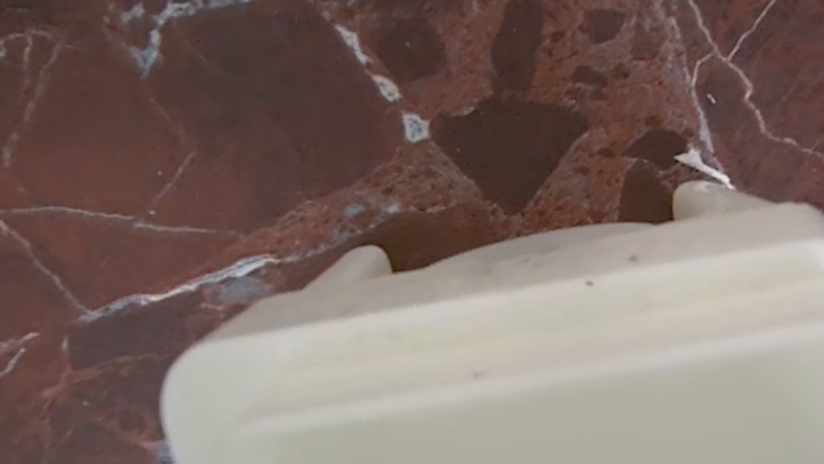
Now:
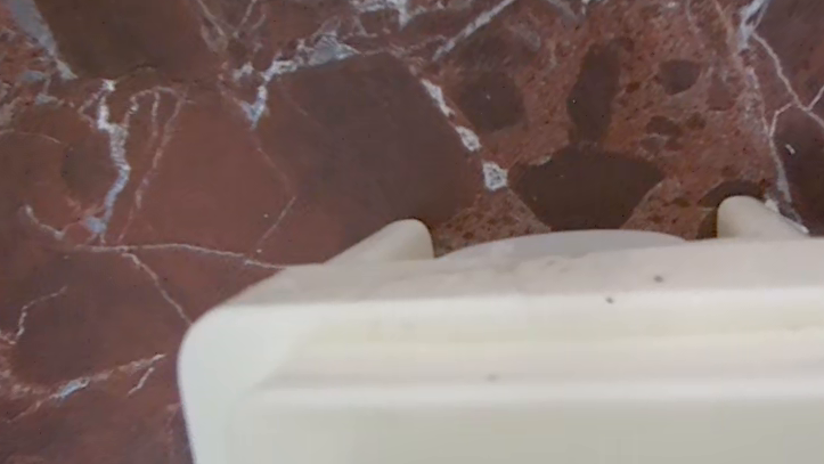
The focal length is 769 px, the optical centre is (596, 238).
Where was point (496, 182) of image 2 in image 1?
[417, 134]
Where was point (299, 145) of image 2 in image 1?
[198, 95]
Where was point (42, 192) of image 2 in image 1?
out of view
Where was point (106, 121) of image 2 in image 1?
out of view
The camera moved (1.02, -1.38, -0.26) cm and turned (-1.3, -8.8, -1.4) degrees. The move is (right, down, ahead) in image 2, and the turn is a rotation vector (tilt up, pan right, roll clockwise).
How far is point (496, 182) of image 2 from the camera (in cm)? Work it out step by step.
In image 1: (417, 134)
Lens distortion: small
With the camera's turn undone = (417, 134) rotated by (1.3, 8.8, 1.4) degrees = (540, 116)
Disparity in y = 116 - 182 = -66 px
Pixels from centre = 116 - 238 = -122 px
Depth = (focal length × move down - pixels from centre × move ahead) / disparity = (769 × (-1.38) - (-122) × (-0.26)) / (-66) = (-1061.22 - 31.72) / (-66) = -1092.94 / (-66) = 16.6 cm
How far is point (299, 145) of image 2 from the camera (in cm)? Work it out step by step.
In image 1: (198, 95)
Lens distortion: small, but non-square pixels can throw off triangulation
Estimated depth ≈ 17.3 cm
